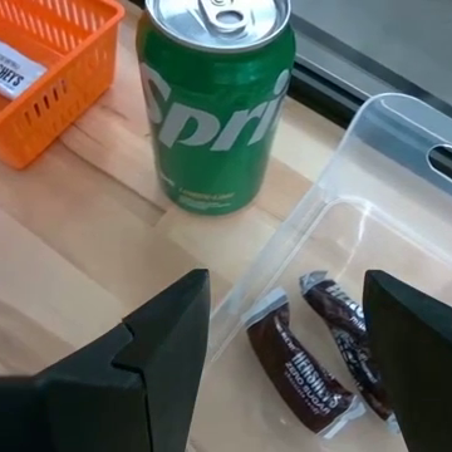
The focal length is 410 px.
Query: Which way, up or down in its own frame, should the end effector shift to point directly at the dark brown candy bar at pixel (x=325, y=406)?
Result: Down
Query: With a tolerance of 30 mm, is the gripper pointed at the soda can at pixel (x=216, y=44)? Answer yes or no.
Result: No
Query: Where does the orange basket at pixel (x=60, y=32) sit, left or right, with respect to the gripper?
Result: Left
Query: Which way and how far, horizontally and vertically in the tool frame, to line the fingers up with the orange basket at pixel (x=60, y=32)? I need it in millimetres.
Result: Left: 143 mm / up: 81 mm
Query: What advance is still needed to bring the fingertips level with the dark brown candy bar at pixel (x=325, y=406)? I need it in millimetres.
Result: 48 mm
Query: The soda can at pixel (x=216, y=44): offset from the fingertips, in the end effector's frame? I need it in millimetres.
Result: Left: 25 mm / up: 64 mm / forward: 58 mm
